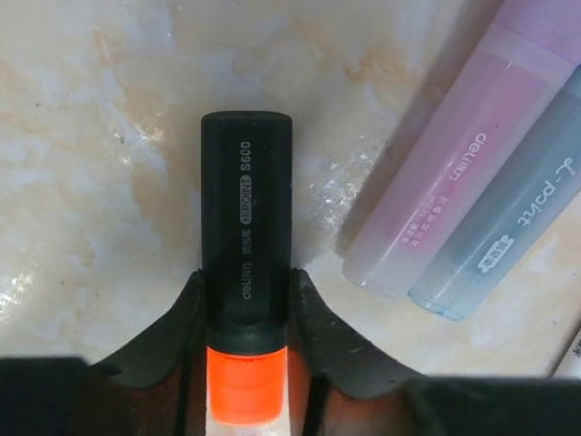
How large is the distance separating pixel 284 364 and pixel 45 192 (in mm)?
92

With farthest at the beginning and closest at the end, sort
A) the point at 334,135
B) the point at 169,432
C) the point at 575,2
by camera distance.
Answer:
the point at 334,135 → the point at 575,2 → the point at 169,432

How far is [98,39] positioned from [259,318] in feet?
0.291

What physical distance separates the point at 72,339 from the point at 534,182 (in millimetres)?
153

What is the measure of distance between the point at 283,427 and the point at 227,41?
147 mm

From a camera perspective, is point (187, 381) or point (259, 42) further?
point (259, 42)

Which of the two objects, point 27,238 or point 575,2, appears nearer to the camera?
point 575,2

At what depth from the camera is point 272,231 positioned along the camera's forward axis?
0.129 m

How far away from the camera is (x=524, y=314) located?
6.75 inches

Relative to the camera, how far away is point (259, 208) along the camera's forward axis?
12.6 centimetres

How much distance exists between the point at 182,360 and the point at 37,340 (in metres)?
0.103

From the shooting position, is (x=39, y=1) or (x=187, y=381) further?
(x=39, y=1)

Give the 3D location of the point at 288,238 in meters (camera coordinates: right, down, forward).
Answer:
(-0.001, 0.006, 0.136)

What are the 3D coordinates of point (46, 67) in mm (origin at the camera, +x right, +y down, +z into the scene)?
(-64, -39, 116)

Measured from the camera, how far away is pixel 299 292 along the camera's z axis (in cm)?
12.1

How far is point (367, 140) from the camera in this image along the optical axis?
135mm

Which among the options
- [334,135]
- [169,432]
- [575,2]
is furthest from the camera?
[334,135]

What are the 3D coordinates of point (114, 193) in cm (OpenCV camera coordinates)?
(-5.2, -0.7, 13.4)

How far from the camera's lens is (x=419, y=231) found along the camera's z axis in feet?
0.447

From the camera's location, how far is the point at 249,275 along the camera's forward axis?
133 millimetres

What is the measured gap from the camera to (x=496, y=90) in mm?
117

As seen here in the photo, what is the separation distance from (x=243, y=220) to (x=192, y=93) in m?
0.037

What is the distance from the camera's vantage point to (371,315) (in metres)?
0.165
